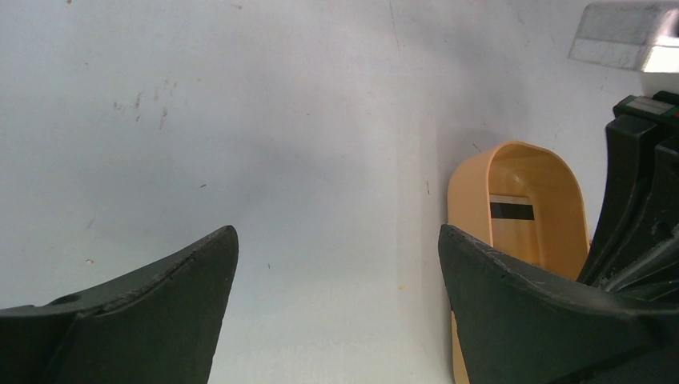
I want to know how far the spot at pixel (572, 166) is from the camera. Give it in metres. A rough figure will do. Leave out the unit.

0.34

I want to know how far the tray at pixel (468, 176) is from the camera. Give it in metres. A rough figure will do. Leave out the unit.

0.23

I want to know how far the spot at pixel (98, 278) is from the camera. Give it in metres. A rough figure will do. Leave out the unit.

0.16

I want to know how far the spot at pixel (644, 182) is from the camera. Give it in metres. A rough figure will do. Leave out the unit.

0.17

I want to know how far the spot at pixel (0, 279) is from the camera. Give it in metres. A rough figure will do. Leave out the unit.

0.14

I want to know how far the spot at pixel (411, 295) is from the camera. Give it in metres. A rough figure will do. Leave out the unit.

0.23

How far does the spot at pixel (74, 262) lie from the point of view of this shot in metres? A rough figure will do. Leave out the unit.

0.15

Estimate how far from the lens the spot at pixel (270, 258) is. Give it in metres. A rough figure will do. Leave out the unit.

0.19

